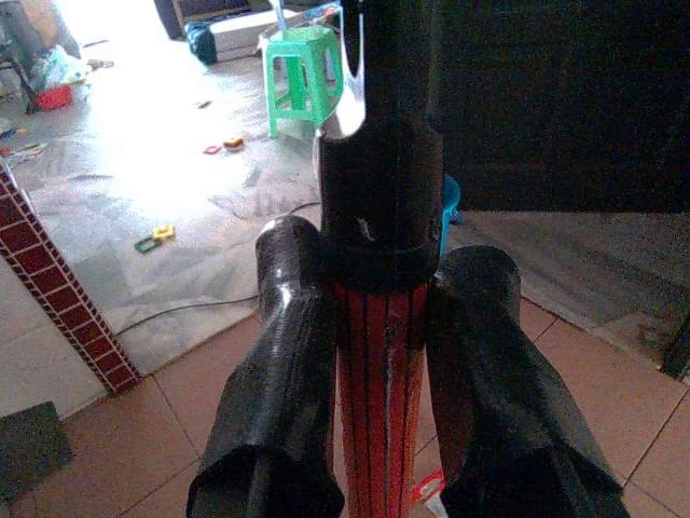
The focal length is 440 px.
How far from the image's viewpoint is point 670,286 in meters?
1.107

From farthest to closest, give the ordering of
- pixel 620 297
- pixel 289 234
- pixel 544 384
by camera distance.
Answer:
pixel 620 297, pixel 289 234, pixel 544 384

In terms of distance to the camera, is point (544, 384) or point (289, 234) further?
point (289, 234)

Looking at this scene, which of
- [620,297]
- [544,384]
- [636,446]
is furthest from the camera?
[620,297]

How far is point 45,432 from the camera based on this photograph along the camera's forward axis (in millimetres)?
909

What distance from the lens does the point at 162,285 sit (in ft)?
4.196

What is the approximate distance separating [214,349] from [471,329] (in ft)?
3.567

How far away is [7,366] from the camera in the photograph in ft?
2.762

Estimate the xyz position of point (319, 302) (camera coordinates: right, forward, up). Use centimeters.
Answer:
(-0.5, 7.7, -0.8)

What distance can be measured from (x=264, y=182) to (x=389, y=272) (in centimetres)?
168.0

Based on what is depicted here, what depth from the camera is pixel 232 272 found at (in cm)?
130.0

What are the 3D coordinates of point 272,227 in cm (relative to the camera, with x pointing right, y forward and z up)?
(-1.7, 9.8, 0.7)

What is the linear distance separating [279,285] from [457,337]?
0.107 ft

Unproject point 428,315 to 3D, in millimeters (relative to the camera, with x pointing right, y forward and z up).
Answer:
(16, 90, -12)

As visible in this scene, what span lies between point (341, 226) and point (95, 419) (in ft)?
3.634

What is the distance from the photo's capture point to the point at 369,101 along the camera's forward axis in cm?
6.5

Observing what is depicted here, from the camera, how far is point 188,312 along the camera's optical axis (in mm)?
1185

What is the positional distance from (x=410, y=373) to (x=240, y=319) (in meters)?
1.099

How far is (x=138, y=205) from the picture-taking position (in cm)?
164.6

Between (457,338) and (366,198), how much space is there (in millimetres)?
28

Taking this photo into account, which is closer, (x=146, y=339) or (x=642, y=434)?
(x=642, y=434)

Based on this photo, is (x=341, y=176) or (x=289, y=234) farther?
(x=289, y=234)

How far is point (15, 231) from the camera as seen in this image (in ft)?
2.403
